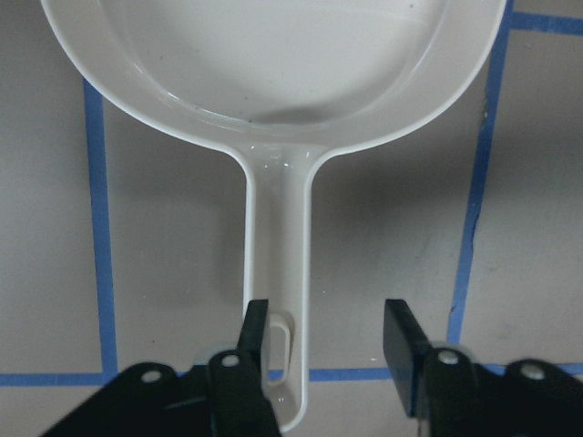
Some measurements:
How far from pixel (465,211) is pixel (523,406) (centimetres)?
19.9 cm
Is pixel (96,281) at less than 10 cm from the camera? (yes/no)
no
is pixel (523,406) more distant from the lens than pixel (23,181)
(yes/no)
no
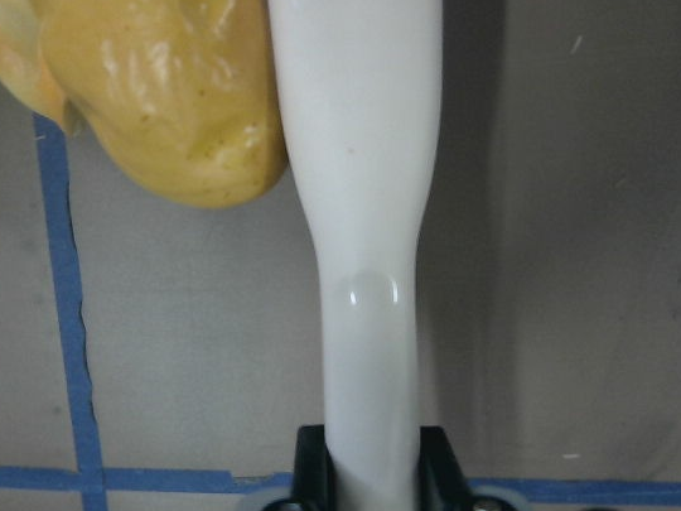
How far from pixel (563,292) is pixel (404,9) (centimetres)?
10.8 cm
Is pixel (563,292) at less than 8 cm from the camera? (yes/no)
no
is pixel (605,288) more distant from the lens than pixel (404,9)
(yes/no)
yes
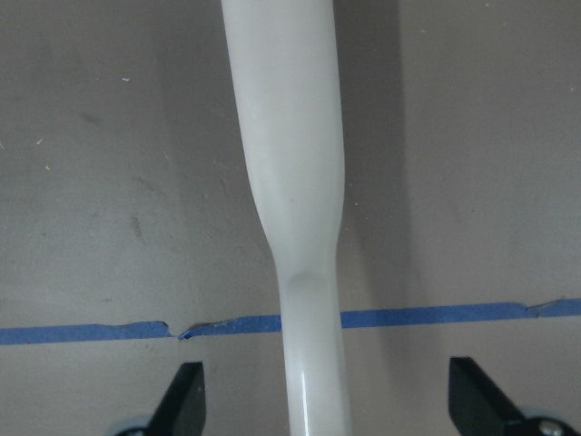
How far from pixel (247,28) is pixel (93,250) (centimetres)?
14.2 cm
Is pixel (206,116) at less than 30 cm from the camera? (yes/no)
yes
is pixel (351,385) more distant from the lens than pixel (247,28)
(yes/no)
yes
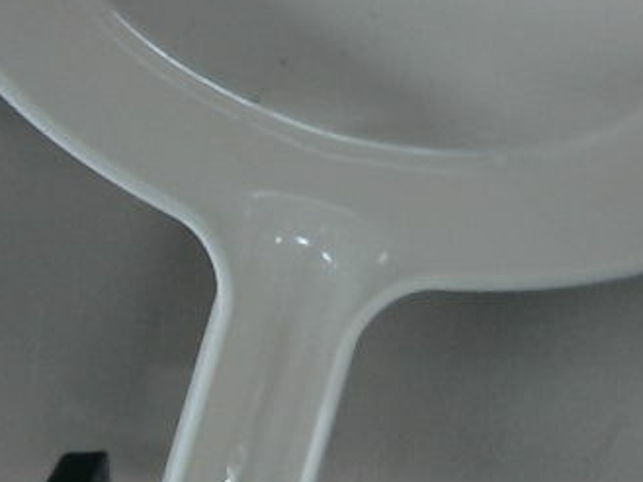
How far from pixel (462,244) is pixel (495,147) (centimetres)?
3.7 cm
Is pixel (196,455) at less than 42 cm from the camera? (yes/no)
yes
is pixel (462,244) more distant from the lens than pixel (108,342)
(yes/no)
no
